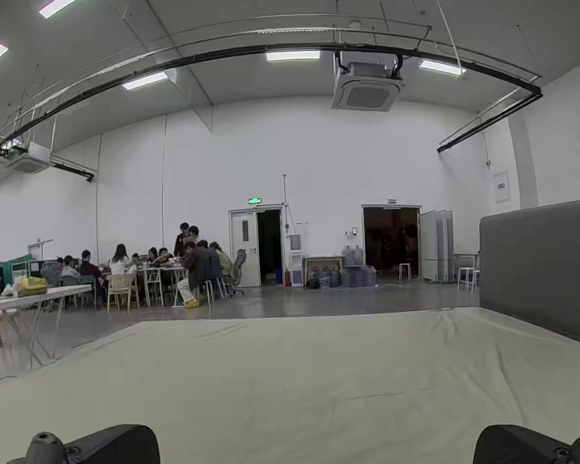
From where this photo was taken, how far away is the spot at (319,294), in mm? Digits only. 5658
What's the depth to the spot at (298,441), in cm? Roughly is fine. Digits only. 39
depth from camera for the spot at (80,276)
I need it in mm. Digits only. 4831
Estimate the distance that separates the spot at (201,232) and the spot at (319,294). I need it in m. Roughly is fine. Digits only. 3.71
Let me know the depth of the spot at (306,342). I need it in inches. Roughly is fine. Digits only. 38
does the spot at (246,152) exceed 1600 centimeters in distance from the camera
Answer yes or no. No
